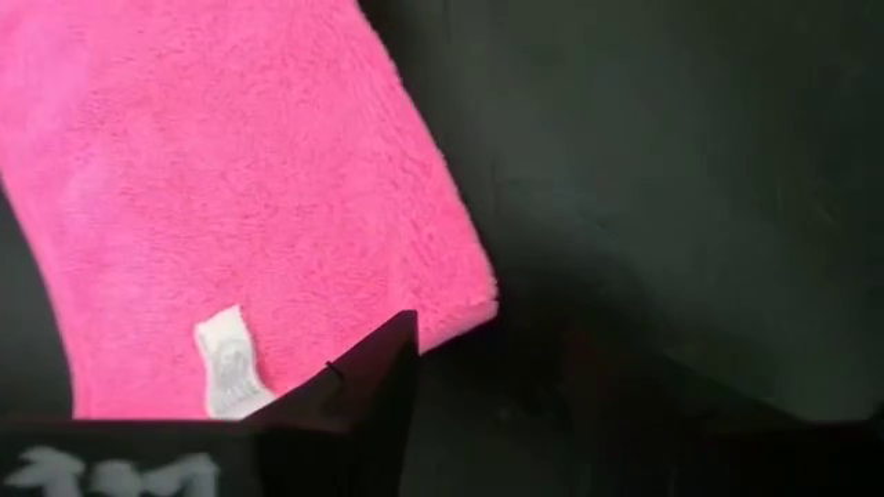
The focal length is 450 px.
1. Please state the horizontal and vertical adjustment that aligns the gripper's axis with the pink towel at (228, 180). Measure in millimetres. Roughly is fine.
84 millimeters to the left; 25 millimeters up.
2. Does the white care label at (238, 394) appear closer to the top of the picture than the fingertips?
No.
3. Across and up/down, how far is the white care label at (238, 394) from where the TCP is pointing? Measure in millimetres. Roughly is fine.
79 millimeters to the left; 41 millimeters down.
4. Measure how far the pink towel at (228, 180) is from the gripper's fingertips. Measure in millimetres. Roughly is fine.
104 millimeters.
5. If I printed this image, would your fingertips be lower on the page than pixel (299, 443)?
No.
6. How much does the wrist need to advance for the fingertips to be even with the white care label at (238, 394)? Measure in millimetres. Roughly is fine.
26 millimeters.
